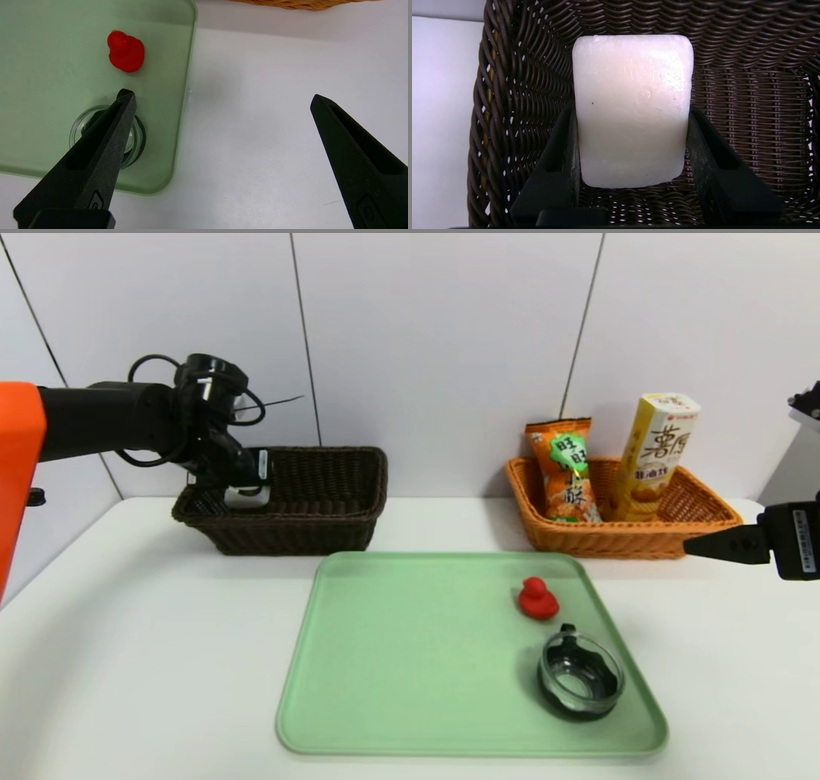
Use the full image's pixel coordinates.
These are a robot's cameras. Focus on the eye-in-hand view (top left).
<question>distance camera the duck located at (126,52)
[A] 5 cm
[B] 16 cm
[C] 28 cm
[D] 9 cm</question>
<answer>[C]</answer>
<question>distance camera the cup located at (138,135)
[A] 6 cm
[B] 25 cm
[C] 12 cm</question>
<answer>[B]</answer>
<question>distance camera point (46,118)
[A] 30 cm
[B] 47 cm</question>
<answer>[A]</answer>
